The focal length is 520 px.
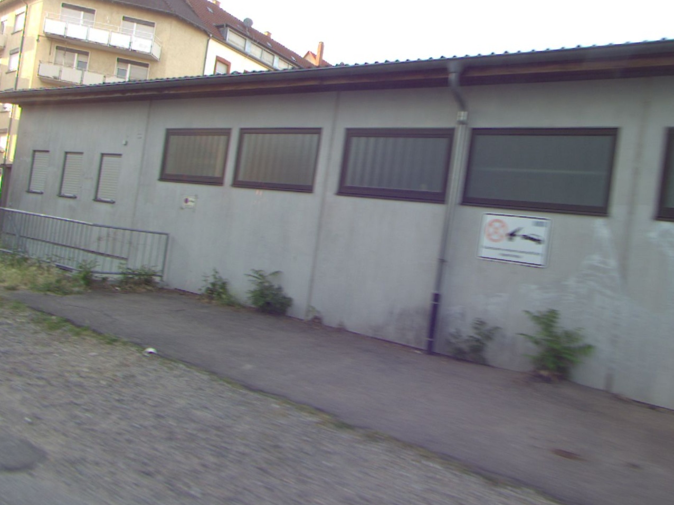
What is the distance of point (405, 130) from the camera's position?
7627mm

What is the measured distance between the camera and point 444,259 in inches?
271

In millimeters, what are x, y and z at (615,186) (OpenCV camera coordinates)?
(3254, -734, 5789)

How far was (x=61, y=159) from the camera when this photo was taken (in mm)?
13146

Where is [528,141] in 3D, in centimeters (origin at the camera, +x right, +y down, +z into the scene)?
(247, -138, 651)

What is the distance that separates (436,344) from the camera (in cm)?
698

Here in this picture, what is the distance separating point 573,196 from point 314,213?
157 inches

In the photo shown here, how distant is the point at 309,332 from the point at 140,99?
21.8ft

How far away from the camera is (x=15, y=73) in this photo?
39.2 m

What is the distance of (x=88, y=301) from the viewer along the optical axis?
26.5ft

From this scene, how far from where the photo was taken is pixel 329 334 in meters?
7.75

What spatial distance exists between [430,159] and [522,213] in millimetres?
1561

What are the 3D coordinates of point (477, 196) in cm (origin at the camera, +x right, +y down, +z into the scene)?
(189, -72, 681)

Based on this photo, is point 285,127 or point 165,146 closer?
point 285,127

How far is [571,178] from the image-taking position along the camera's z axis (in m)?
6.16

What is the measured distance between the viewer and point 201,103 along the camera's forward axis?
33.8 feet

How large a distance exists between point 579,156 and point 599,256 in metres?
1.21

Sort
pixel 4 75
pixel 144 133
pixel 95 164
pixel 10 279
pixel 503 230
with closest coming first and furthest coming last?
1. pixel 503 230
2. pixel 10 279
3. pixel 144 133
4. pixel 95 164
5. pixel 4 75

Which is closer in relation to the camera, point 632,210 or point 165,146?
point 632,210

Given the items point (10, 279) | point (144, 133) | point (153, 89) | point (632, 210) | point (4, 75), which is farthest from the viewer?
point (4, 75)

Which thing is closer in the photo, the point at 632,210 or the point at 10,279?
the point at 632,210

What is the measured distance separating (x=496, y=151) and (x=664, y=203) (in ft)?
6.97

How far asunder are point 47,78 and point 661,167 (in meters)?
39.1
